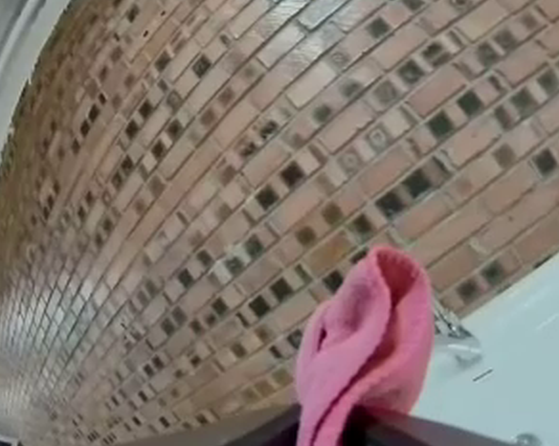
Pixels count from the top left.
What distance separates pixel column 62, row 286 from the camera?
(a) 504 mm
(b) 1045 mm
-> b
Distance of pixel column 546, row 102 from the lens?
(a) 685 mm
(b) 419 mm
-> b
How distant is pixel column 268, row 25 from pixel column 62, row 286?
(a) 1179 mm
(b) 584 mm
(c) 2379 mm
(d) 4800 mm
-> a
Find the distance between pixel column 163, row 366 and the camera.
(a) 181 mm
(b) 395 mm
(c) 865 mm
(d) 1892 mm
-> c
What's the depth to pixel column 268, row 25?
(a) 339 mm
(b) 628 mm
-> b
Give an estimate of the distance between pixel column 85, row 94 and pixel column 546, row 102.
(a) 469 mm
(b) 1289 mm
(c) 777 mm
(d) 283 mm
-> b
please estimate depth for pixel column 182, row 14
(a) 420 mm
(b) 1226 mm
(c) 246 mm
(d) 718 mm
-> d
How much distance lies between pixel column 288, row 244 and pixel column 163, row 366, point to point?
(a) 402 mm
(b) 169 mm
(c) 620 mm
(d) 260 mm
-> c
